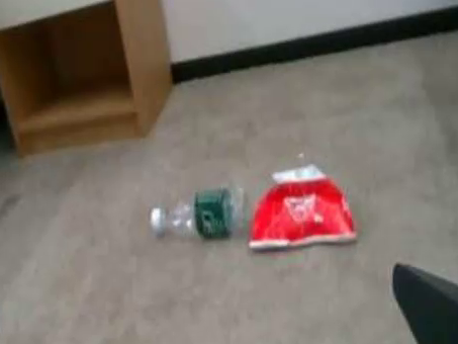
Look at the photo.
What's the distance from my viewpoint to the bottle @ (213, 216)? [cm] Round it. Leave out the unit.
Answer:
86
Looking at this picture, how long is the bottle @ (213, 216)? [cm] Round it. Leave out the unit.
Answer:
18
